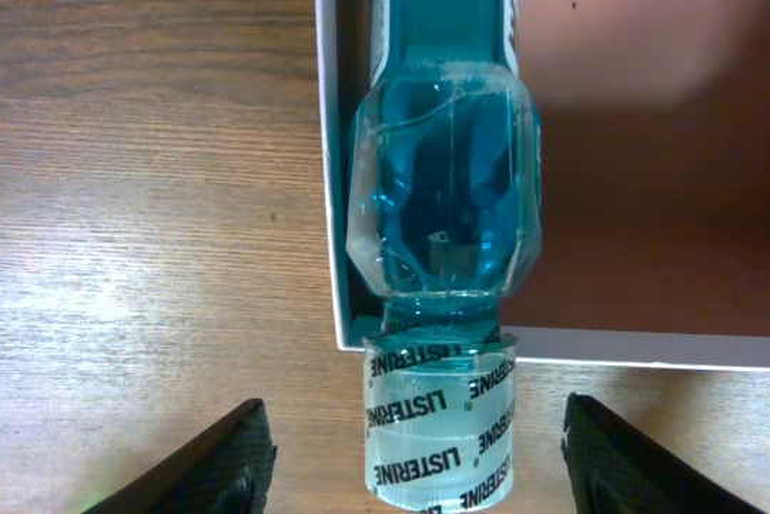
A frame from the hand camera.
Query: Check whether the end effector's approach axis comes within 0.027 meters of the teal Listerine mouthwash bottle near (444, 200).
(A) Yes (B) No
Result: B
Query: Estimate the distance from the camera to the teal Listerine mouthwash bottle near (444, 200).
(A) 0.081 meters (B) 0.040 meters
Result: A
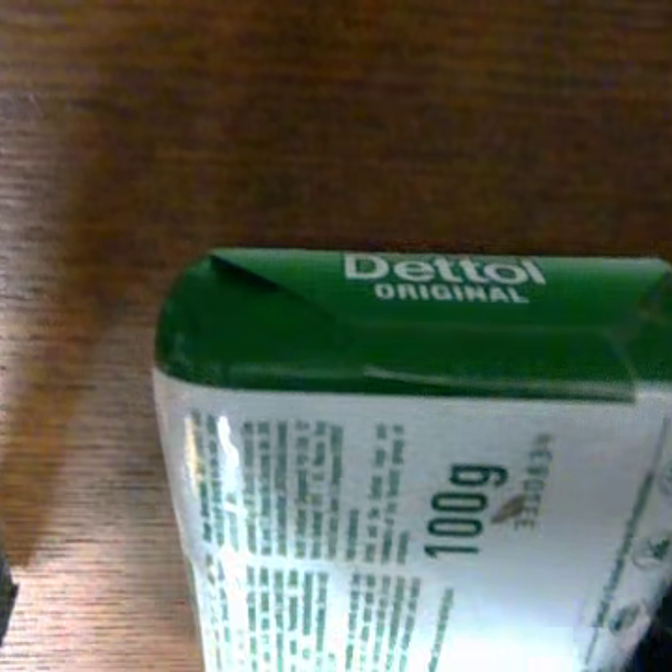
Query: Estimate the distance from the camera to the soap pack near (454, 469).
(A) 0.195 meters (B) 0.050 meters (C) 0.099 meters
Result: B
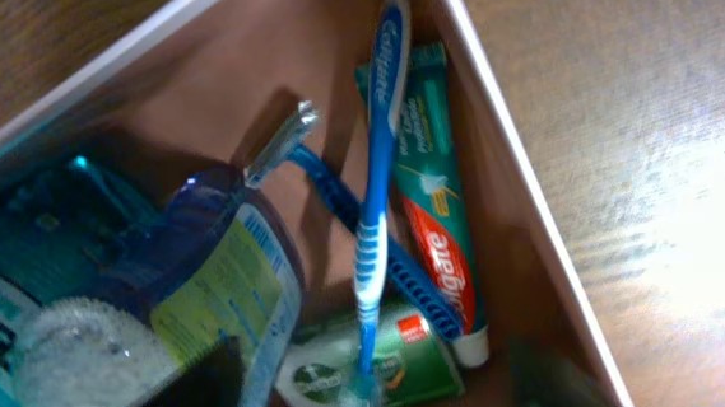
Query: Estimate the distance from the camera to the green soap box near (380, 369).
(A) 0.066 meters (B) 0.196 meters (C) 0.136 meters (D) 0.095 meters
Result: B
